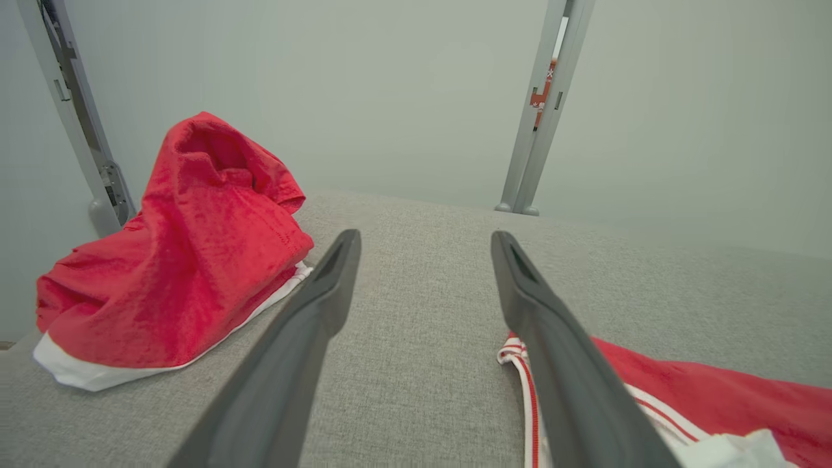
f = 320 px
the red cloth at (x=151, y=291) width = 187mm
